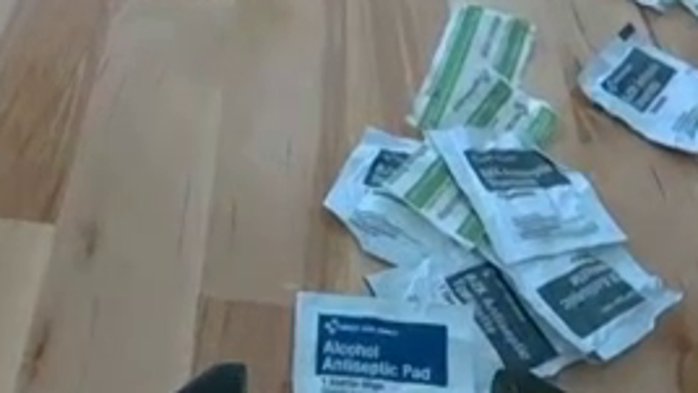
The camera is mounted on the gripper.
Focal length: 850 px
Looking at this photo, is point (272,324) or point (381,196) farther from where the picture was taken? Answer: Point (381,196)
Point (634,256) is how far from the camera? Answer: Approx. 28.7 centimeters
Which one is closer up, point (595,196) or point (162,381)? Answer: Point (162,381)
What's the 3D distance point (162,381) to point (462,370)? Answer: Approx. 8.3 centimeters
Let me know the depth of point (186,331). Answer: Approx. 23.0 centimeters
